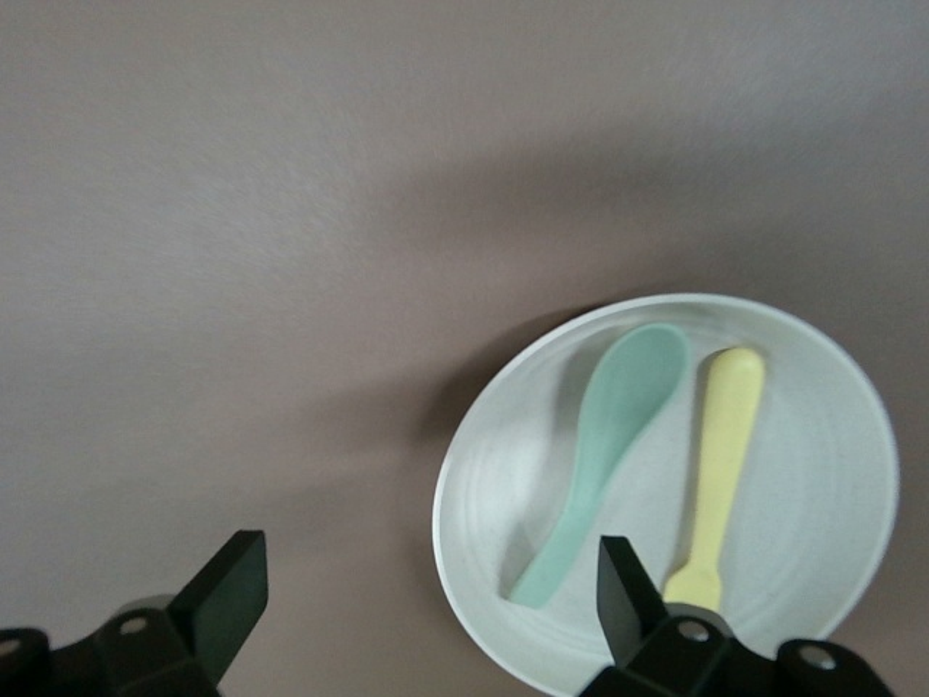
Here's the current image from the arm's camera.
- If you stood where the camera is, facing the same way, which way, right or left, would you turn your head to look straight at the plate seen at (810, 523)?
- Right.
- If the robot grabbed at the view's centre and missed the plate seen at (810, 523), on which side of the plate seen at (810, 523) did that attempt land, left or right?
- Left.
